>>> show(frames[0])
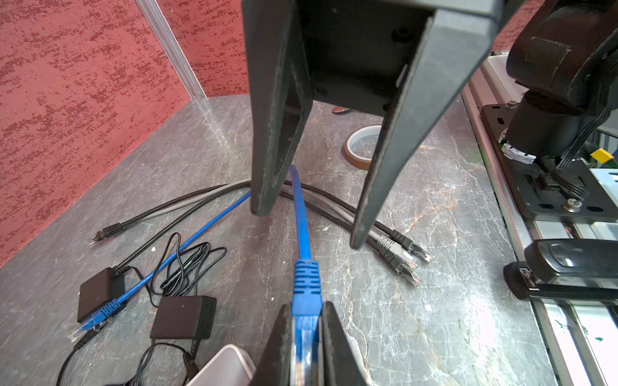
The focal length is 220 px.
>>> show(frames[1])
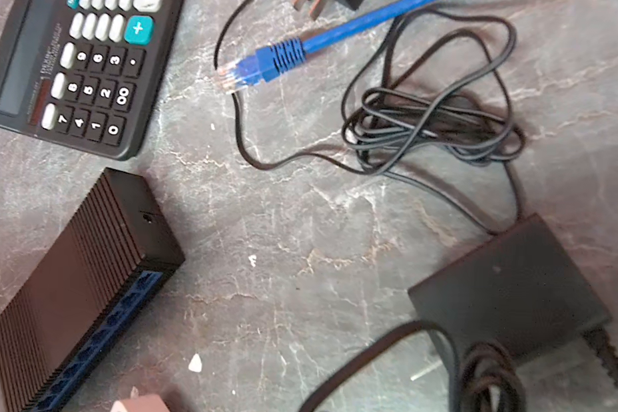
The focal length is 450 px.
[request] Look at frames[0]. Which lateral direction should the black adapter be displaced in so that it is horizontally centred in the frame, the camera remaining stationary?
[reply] right
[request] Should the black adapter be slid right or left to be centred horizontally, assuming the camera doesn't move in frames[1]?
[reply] left
